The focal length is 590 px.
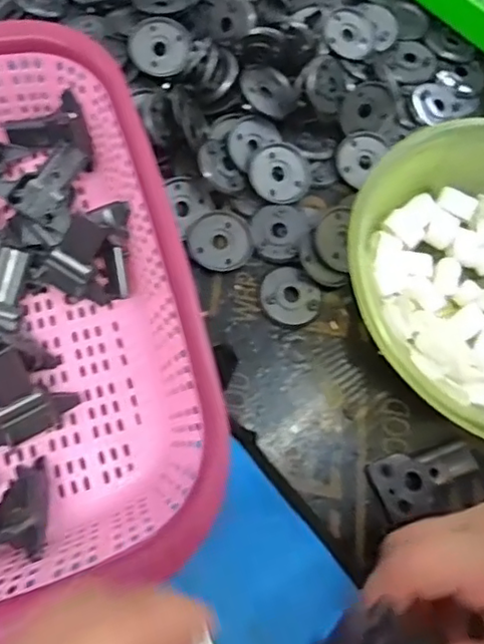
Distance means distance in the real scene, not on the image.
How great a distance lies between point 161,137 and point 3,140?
0.353 ft

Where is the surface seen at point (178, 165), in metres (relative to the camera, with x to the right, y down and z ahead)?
(-0.045, -0.112, 0.407)

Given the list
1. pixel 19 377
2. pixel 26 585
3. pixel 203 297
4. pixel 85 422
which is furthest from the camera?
pixel 203 297

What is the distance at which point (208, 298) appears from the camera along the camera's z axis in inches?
15.65

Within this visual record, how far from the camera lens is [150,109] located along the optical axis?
382 millimetres

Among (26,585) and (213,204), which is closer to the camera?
(26,585)

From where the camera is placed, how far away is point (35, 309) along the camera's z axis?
364mm

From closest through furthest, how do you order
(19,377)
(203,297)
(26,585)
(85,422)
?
(26,585), (19,377), (85,422), (203,297)

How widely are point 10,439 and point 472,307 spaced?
287 millimetres

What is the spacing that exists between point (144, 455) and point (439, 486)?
169mm

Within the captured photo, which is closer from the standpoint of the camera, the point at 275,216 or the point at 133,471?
the point at 133,471

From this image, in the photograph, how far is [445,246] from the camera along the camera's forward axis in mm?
406

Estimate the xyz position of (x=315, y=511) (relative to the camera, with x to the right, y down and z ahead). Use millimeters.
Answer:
(40, 104, 376)

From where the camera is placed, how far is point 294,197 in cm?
41.0

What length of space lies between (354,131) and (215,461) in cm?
26.3

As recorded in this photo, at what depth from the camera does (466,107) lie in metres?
0.450

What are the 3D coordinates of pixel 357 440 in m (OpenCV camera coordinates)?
(0.067, 0.067, 0.386)

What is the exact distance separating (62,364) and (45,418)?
4.0cm

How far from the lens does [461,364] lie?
382 millimetres

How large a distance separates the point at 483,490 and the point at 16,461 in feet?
0.882

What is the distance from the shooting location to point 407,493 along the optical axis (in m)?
0.375

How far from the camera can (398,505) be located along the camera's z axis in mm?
375

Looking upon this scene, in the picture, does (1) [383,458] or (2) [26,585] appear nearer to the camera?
(2) [26,585]
